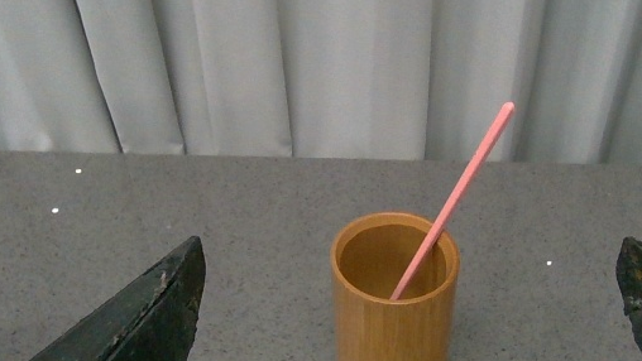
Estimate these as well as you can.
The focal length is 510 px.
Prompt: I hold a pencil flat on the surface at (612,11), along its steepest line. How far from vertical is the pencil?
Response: 2°.

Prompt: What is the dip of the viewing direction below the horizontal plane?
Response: 36°.

